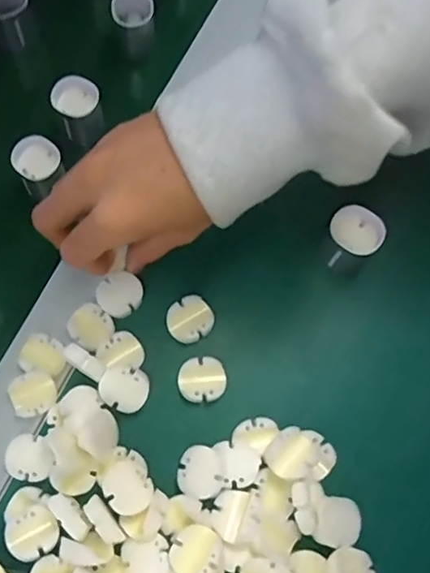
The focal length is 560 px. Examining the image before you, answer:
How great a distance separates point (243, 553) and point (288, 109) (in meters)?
0.221

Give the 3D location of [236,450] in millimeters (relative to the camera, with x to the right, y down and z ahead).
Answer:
(11, 93, 312)

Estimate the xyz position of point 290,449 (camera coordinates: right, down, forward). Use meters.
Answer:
(0.041, 0.091, 0.311)

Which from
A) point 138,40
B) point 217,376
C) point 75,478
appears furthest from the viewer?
point 138,40

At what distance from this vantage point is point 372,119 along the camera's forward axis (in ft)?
0.788

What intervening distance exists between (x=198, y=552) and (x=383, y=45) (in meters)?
0.262

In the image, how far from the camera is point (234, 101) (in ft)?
0.843

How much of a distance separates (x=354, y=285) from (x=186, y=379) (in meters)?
0.120

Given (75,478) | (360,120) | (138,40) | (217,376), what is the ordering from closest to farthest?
(360,120), (75,478), (217,376), (138,40)

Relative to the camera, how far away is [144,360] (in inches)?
12.99

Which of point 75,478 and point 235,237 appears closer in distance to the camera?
point 75,478

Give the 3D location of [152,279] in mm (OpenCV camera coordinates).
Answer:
(-39, -3, 340)

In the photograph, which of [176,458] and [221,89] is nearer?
[221,89]

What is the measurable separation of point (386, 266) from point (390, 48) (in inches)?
5.69

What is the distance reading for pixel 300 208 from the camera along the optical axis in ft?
1.151

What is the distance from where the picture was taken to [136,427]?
0.315 m

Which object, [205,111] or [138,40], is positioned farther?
[138,40]

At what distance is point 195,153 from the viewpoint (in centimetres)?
25.4

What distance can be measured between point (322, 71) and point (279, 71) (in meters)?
0.023

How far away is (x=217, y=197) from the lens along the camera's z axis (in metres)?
0.264

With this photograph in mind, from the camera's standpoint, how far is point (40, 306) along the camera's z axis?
0.335 meters

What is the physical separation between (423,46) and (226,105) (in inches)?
3.17

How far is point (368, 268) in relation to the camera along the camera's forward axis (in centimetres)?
35.7
